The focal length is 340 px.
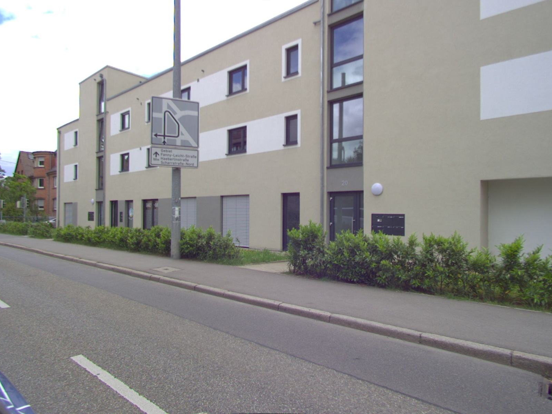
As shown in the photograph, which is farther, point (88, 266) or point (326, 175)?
point (326, 175)

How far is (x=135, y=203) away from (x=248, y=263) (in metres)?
15.3

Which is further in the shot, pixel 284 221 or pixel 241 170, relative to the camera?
pixel 241 170

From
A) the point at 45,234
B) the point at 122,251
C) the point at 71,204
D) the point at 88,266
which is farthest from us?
the point at 71,204

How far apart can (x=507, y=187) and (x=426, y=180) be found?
2335 millimetres

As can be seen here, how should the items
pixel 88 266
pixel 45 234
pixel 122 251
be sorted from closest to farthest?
pixel 88 266 < pixel 122 251 < pixel 45 234

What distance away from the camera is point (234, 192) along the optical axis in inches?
650

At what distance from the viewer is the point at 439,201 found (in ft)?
34.9

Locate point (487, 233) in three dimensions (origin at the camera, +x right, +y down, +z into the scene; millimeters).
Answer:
(6320, 780, 10453)

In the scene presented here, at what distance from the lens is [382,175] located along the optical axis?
1180 cm

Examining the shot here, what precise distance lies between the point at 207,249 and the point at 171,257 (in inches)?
61.5

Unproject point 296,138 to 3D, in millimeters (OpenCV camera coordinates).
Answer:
(858, -2822, 14640)

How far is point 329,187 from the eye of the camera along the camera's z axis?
1310 centimetres

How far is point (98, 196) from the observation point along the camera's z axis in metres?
26.5

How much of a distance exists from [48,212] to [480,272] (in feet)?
173

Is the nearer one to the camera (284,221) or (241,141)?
(284,221)

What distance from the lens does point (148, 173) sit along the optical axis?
21676 millimetres

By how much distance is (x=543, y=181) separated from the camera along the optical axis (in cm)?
1006

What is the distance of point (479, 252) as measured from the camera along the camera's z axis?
19.9 feet

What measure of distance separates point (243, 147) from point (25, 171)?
208 feet

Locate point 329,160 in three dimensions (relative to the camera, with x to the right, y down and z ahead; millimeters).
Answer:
(2043, -1716, 13251)

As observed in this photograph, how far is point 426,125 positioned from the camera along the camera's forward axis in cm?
1089

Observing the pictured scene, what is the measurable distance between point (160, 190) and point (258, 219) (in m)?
8.29
